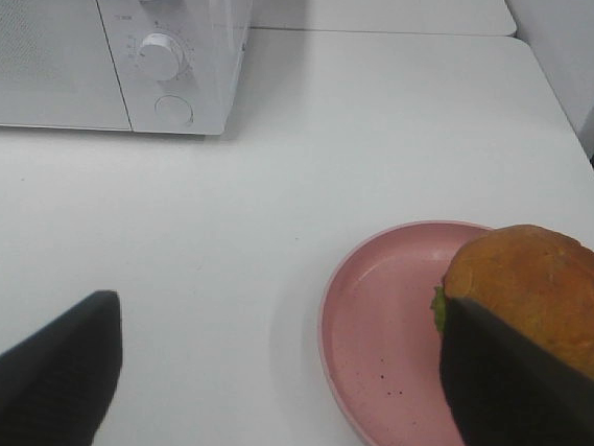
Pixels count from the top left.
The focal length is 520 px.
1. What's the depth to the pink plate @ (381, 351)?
About 14.8 in.
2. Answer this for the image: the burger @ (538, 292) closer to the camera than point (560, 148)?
Yep.
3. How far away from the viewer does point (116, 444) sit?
About 13.4 in.
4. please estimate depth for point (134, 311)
About 15.9 in.
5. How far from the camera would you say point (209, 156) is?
About 20.4 in.
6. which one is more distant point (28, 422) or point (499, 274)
Point (499, 274).
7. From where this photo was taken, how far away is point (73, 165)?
About 19.9 in.
